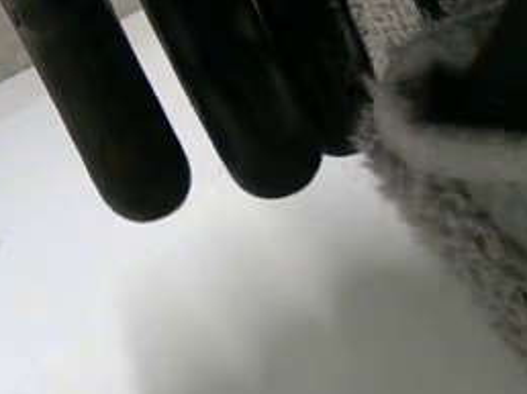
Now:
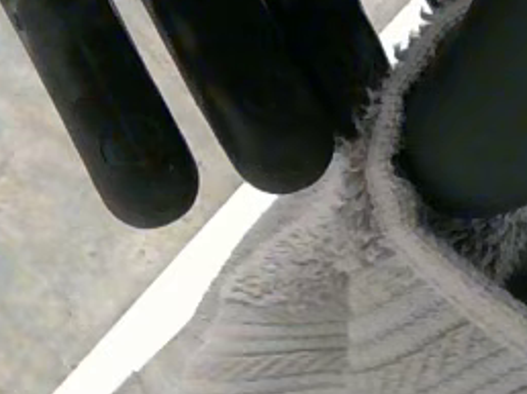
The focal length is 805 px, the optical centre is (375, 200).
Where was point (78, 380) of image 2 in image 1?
[25, 78]
